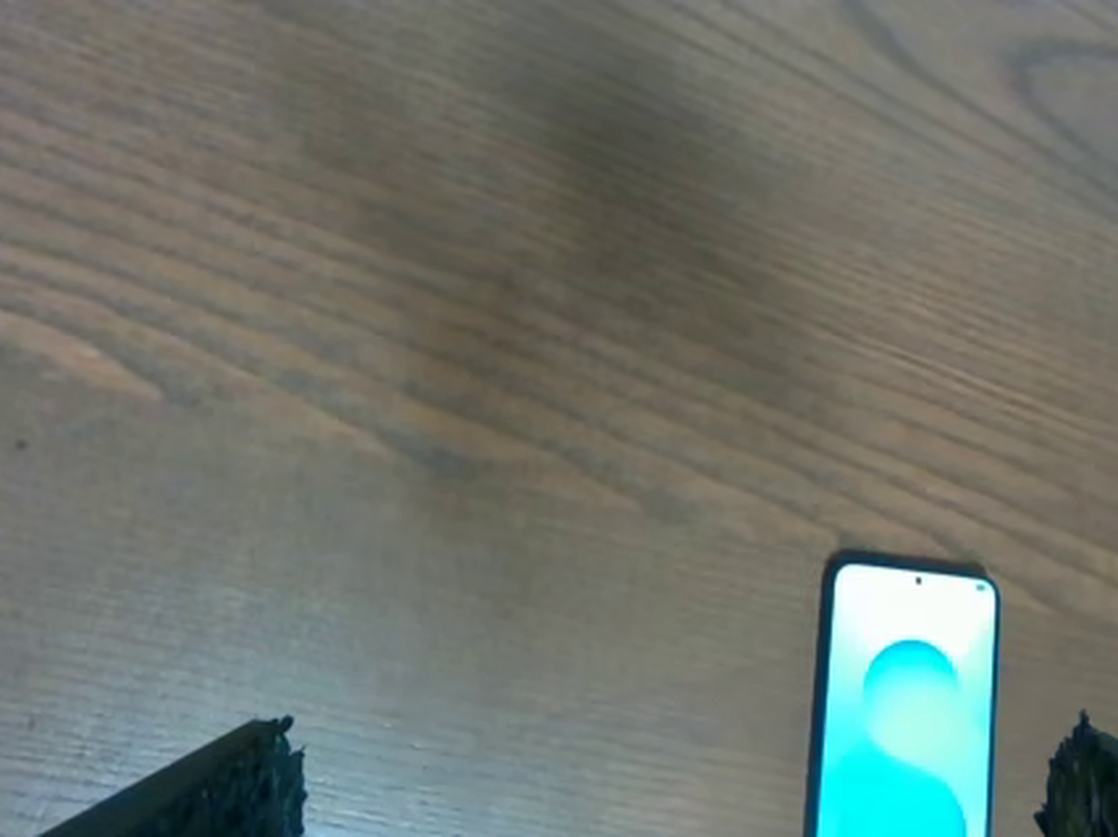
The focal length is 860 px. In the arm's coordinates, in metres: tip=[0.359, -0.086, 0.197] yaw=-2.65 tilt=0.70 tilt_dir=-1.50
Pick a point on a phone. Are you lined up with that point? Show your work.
Phone: at (911, 612)
Where the gripper would land if lowered vertically: (476, 671)
Offset right in the image: about 0.163 m
Offset up in the image: about 0.021 m
Image right, in the arm's axes = (cos(yaw), sin(yaw)) = (cos(-2.65), sin(-2.65)) = (-0.882, -0.472)
Image up, in the arm's axes = (-sin(yaw), cos(yaw)) = (0.472, -0.882)
Move = offset right * image right + offset up * image up = 0.163 * (-0.882, -0.472) + 0.021 * (0.472, -0.882) = (-0.134, -0.095) m
New position = tip + move = (0.359, -0.086) + (-0.134, -0.095) = (0.225, -0.181) m
Distance to move = sqrt((-0.134)^2 + (-0.095)^2) = 0.164 m
Lined up (within 0.02 m)? 0.164 >= 0.02, so no
